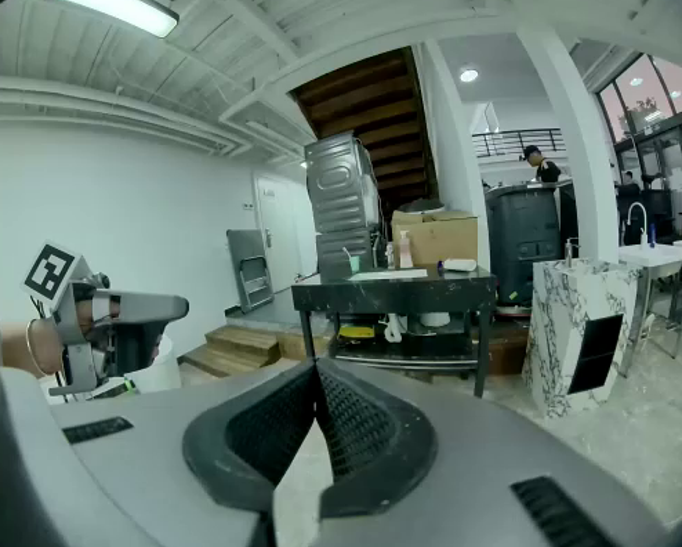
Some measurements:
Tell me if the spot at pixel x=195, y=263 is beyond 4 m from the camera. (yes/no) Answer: No.
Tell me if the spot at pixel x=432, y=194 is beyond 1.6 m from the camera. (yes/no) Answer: Yes.
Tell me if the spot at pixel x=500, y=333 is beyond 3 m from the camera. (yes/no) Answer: No.
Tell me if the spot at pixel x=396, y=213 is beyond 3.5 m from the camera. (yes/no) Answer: No.
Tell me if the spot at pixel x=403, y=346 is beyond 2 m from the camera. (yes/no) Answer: No.
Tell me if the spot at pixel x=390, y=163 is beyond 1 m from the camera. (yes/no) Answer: Yes.
